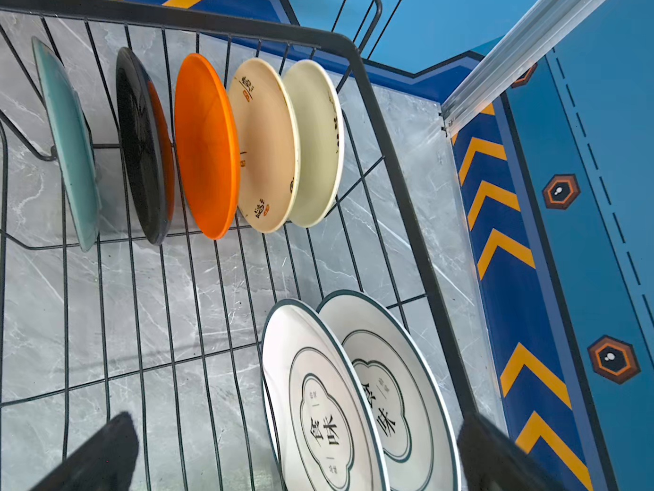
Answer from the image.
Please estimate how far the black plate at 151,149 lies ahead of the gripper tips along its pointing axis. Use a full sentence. For the fingertips to be even with the black plate at 151,149, the arm must advance 16.4 centimetres.
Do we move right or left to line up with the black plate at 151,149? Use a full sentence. Relative to the end effector, the black plate at 151,149 falls on the left.
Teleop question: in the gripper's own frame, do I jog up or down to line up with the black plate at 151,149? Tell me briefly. Move the gripper up.
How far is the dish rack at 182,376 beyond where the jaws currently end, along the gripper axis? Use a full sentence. The forward offset of the dish rack at 182,376 from the gripper's fingertips along the gripper's pointing direction is 16.0 centimetres.
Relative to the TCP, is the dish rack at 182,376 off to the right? No.
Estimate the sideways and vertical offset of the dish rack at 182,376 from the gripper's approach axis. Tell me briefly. You'd move 11.2 centimetres to the left and 15.2 centimetres down.
